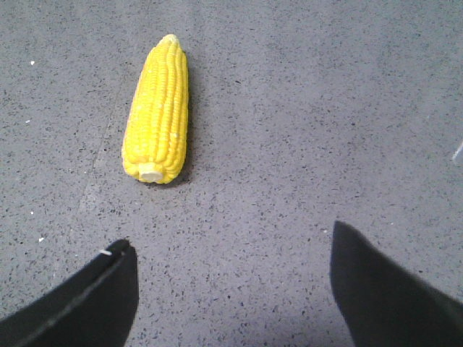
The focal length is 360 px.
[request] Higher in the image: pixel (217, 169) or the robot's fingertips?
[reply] Pixel (217, 169).
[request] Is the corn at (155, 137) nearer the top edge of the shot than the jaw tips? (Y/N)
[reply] Y.
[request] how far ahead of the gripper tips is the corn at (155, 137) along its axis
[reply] 17.2 cm.
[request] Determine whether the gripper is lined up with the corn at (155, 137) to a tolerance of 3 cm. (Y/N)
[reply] N.
